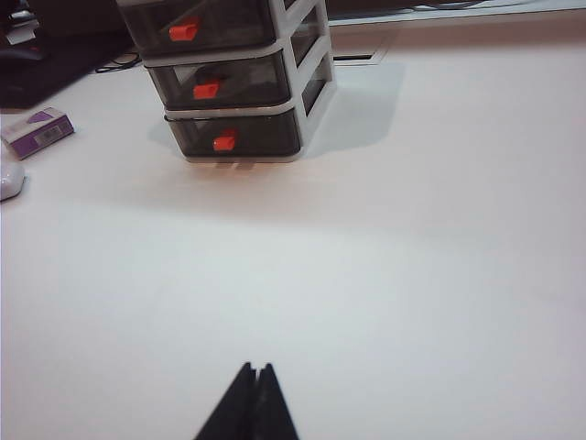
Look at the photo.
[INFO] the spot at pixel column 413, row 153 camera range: 14.1in
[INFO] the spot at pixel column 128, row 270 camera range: 12.4in
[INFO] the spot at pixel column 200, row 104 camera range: 14.6in
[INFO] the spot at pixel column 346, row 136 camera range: 15.8in
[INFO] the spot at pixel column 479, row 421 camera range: 7.4in
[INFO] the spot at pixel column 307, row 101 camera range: 16.4in
